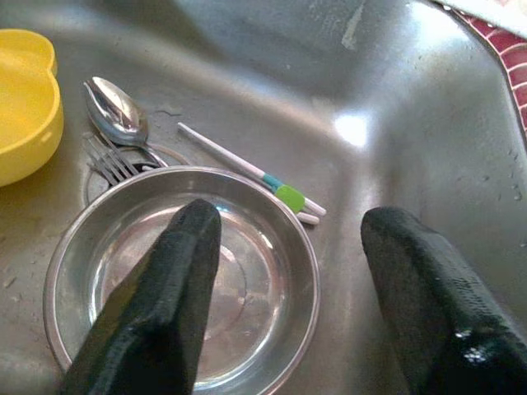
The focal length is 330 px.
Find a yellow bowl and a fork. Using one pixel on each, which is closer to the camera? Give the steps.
Yellow bowl: at (37, 67), depth ≈ 22.5 cm
Fork: at (112, 164), depth ≈ 25.7 cm
Compare the depths: 22.5 < 25.7
Closer to the camera: yellow bowl
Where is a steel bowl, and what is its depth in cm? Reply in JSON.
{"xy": [266, 295], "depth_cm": 20.9}
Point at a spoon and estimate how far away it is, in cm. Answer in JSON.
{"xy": [114, 113], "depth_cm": 27.4}
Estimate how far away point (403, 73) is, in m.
0.257
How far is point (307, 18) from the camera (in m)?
0.264
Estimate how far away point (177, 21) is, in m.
0.292
